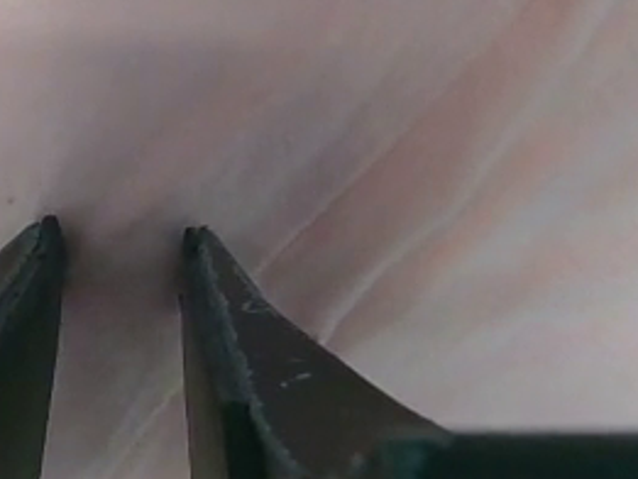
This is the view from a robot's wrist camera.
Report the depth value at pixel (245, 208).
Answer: 15.5 centimeters
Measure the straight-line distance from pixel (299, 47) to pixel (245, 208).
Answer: 2.8 centimeters
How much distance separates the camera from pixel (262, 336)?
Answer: 10.0 centimeters
